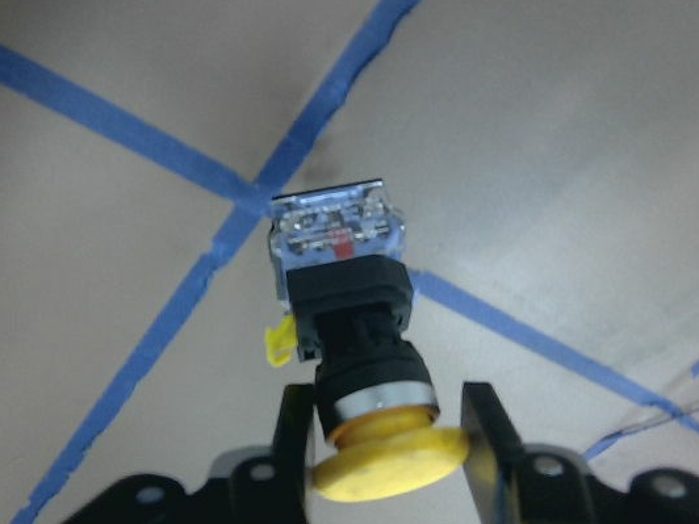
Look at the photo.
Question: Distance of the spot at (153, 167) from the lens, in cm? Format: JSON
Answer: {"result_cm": 17.7}

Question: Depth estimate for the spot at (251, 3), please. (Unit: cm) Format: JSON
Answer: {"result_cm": 15.7}

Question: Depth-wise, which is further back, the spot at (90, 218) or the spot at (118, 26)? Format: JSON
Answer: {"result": "spot at (90, 218)"}

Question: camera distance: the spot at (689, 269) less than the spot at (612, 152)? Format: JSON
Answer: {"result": false}

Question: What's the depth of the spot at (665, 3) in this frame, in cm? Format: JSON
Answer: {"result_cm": 17.6}

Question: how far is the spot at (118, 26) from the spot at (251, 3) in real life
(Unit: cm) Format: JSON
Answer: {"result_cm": 3.4}

